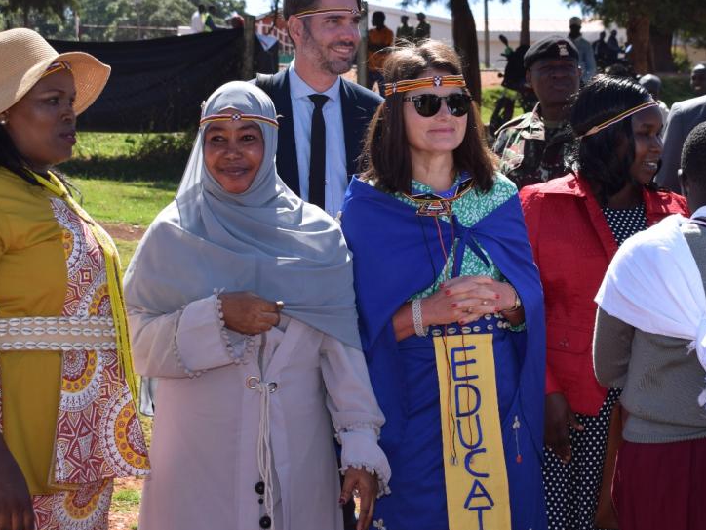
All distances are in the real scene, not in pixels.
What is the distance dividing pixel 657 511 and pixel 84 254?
5.91 feet

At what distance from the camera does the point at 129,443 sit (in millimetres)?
3212

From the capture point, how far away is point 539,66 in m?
5.26

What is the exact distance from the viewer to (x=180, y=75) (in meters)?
15.3

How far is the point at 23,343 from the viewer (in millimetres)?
3055

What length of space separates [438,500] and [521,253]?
2.72 ft

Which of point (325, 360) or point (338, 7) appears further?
point (338, 7)

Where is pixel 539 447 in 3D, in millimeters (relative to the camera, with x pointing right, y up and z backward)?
(607, -593, -3610)

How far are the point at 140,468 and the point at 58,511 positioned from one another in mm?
246

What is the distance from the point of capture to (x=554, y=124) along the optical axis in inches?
205

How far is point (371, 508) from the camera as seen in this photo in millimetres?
3380

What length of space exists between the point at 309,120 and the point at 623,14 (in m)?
15.4

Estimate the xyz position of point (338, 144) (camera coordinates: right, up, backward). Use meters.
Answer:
(-0.06, 0.49, -4.61)

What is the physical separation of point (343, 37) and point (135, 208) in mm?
8812

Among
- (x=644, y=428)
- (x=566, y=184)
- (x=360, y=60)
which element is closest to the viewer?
(x=644, y=428)

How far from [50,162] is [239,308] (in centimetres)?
68

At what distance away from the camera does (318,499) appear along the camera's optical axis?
137 inches

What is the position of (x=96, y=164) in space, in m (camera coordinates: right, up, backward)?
(-3.68, 1.44, -16.24)

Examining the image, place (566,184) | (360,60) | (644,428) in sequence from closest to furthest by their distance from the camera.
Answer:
(644,428) → (566,184) → (360,60)

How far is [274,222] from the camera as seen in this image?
3.48m

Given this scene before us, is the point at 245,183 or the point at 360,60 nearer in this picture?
the point at 245,183

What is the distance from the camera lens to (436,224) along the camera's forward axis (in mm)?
3597

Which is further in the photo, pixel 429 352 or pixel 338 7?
pixel 338 7
